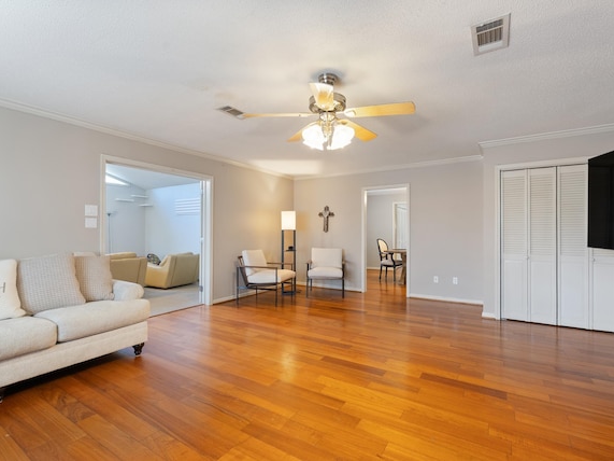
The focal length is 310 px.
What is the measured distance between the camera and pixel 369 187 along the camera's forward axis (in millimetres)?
5900

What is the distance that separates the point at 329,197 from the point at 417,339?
142 inches

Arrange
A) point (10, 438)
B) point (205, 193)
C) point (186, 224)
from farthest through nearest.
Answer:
point (186, 224)
point (205, 193)
point (10, 438)

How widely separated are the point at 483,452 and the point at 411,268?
12.9ft

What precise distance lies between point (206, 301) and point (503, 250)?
431 centimetres

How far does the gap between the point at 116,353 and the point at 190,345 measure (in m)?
0.67

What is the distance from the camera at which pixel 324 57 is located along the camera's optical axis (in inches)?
83.0

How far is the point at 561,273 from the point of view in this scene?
148 inches

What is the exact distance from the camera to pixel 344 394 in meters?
2.19

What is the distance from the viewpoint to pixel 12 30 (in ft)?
6.12

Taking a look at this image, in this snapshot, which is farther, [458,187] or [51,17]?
[458,187]

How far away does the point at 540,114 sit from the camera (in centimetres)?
313

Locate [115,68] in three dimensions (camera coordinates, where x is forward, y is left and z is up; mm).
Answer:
(2288, 1412, 1194)

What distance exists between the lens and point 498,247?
4.08 meters

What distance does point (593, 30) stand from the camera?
5.98ft

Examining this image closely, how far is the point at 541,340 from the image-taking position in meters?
3.29

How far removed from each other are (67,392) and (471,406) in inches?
111

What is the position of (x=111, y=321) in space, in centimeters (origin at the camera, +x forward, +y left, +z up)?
(267, 168, -78)

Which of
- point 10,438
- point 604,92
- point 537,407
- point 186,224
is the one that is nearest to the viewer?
point 10,438

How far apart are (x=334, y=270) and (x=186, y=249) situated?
13.5ft

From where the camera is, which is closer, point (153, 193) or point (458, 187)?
point (458, 187)

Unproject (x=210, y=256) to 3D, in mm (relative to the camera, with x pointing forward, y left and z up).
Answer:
(4823, 1505, -411)

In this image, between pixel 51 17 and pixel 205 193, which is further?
pixel 205 193
